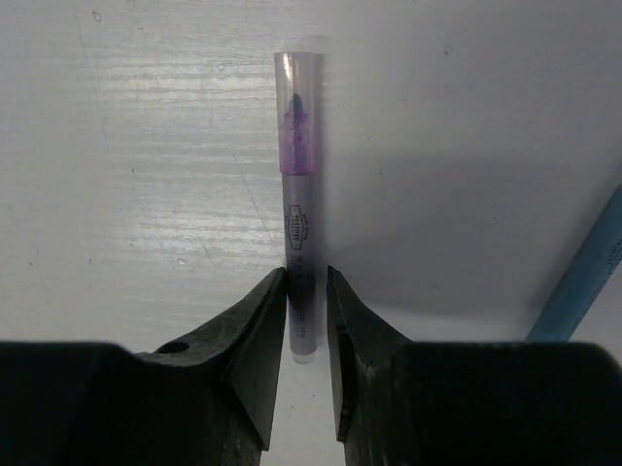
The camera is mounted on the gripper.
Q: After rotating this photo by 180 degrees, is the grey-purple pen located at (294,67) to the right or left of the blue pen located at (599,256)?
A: Right
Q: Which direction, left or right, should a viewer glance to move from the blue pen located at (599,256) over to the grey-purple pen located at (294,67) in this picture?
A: Left
